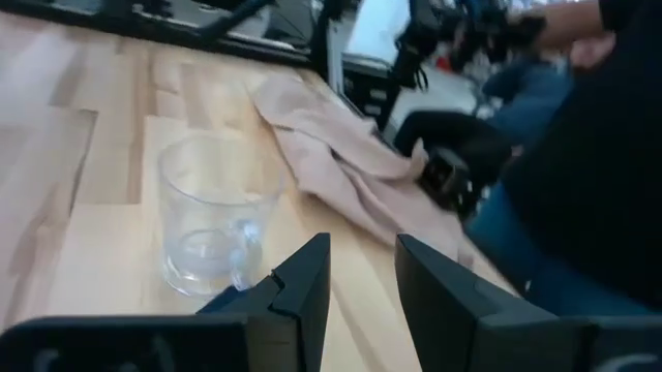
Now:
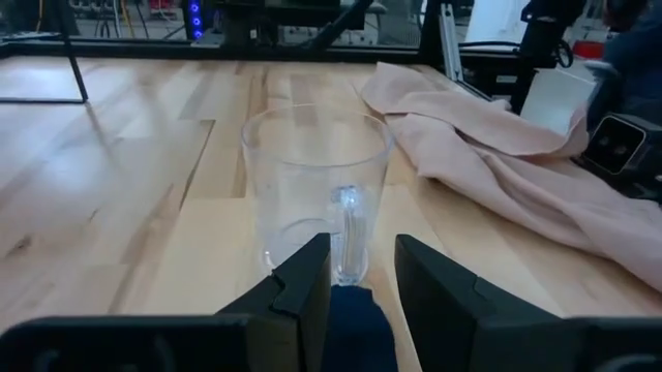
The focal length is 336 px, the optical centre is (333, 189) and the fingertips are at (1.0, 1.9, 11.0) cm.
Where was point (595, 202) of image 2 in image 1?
[420, 217]
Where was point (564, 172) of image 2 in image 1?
[405, 191]
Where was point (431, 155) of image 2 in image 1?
[311, 173]
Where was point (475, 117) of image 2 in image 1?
[347, 140]
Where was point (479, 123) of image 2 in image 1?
[350, 146]
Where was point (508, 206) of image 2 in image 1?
[364, 219]
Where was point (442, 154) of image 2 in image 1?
[319, 173]
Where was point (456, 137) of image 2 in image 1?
[331, 159]
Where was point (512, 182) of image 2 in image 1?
[368, 199]
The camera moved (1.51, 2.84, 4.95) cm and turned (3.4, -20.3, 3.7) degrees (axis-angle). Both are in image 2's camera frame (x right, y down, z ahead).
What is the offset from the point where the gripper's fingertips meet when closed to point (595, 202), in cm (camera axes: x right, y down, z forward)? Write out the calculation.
Match in image 1: (420, 217)
Lens distortion: small
Corrected for the turn = (420, 217) rotated by (-3.4, 20.3, -3.7) degrees = (571, 233)
Shift in y = 233 − 202 = 31 px
Pixels from centre = 233 − 189 = 44 px
Depth = (focal length × move down − pixels from centre × move ahead) ÷ shift = (336 × 2.84 − 44 × 4.95) ÷ 31 = (954.24 − 217.8) ÷ 31 = 736.44 ÷ 31 = 23.8 cm
Right of the camera ≈ 18.8 cm
Down from the camera ≈ 0.9 cm
Offset = (right, down, depth) − fingertips = (18.8, 0.9, 23.8) − (1.0, 1.9, 11.0) = (17.8, -1.0, 12.8) cm
Would closing now pinch that exact spot? no
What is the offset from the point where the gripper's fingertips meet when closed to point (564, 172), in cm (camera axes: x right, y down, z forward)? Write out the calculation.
Match in image 1: (405, 191)
Lens distortion: small
Corrected for the turn = (405, 191) rotated by (-3.4, 20.3, -3.7) degrees = (547, 203)
Shift in y = 203 − 172 = 31 px
Pixels from centre = 203 − 189 = 14 px
Depth = (focal length × move down − pixels from centre × move ahead) ÷ shift = (336 × 2.84 − 14 × 4.95) ÷ 31 = (954.24 − 69.3) ÷ 31 = 884.94 ÷ 31 = 28.5 cm
Right of the camera ≈ 19.8 cm
Down from the camera ≈ -1.5 cm
Offset = (right, down, depth) − fingertips = (19.8, -1.5, 28.5) − (1.0, 1.9, 11.0) = (18.8, -3.4, 17.5) cm
Would closing now pinch that exact spot? no
